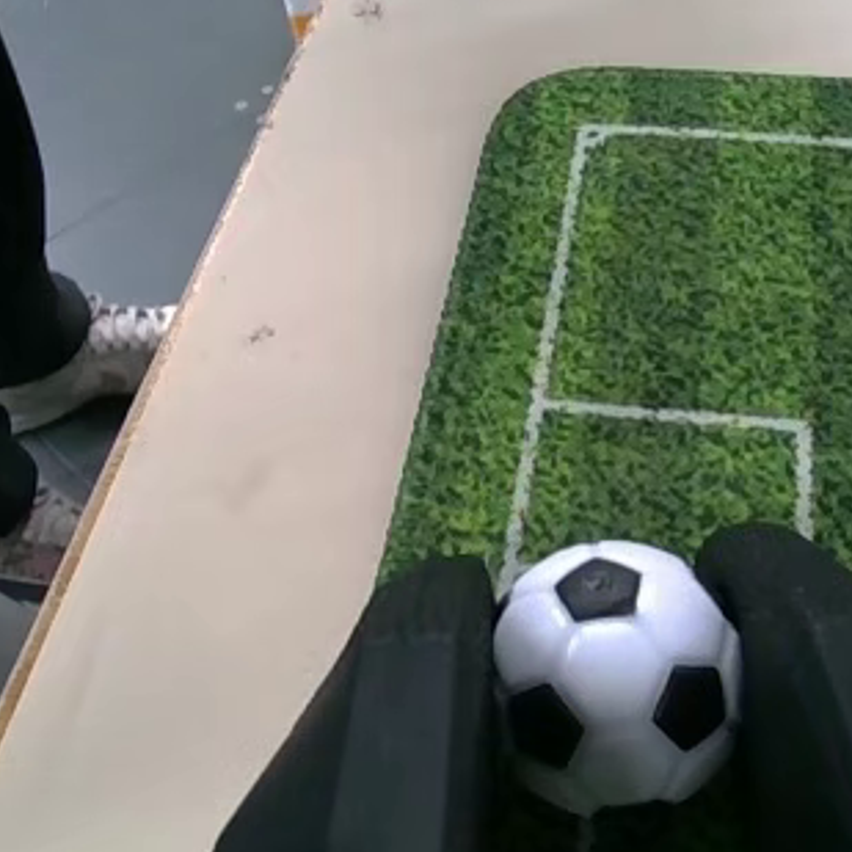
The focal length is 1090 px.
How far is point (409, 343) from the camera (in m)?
0.13
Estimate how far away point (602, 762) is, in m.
0.08
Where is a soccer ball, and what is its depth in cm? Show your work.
Location: (613, 646)
Opposite edges: (600, 545), (639, 801)
Span in pixels = √((639 - 600)² + (801 - 545)²) = 259 px
Real span ≈ 2.0 cm
Distance = focal length × real span / span in pixels = 1090 × 2.0 / 259 = 8.4 cm
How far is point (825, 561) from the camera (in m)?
0.08
